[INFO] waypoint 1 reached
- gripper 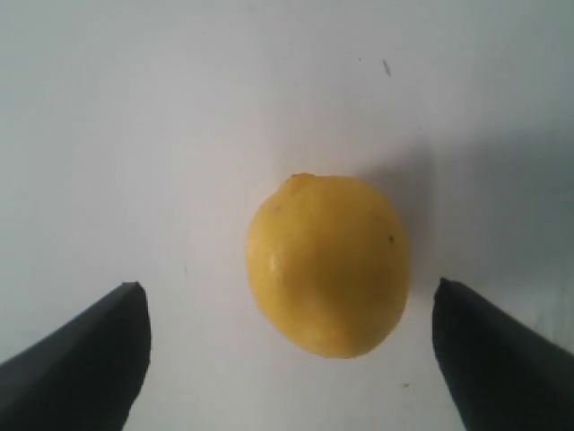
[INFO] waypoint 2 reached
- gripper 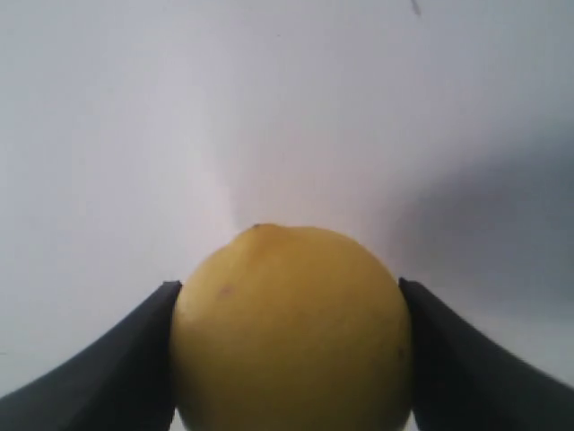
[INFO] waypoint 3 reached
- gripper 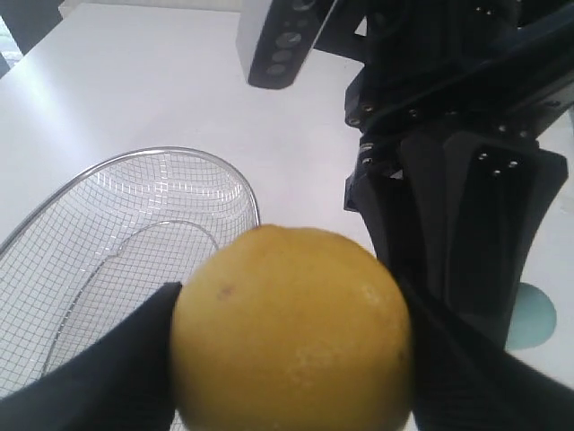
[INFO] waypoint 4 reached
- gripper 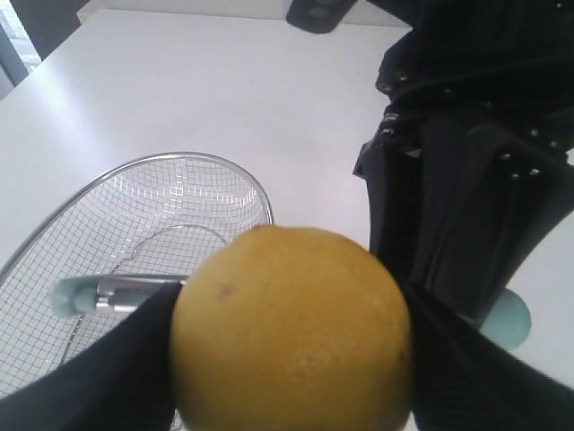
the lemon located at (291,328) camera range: 81 mm
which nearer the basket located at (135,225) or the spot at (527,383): The spot at (527,383)
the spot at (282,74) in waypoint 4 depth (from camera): 641 mm
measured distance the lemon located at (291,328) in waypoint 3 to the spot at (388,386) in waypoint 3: 23 mm
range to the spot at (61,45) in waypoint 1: 187 mm
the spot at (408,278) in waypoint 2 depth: 150 mm
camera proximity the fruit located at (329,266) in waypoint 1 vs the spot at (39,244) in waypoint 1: The fruit located at (329,266) in waypoint 1
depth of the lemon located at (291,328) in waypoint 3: 83 mm
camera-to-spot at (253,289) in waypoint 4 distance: 86 mm
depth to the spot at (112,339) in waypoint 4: 86 mm
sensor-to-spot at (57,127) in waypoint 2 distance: 150 mm
